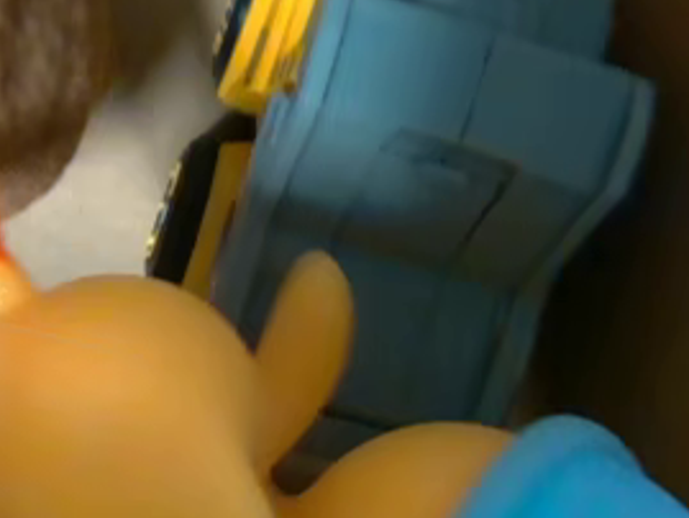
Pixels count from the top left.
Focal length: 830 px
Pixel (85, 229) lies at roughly 17.5 centimeters from the camera.
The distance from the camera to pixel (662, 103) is 13.1 centimeters.
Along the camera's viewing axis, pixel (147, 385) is 7.3 centimeters out.
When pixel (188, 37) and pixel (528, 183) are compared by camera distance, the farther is pixel (188, 37).
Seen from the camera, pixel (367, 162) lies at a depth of 11.2 centimeters.
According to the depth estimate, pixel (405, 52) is 10.9 centimeters from the camera.
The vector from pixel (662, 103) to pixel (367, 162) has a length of 4.6 centimeters.
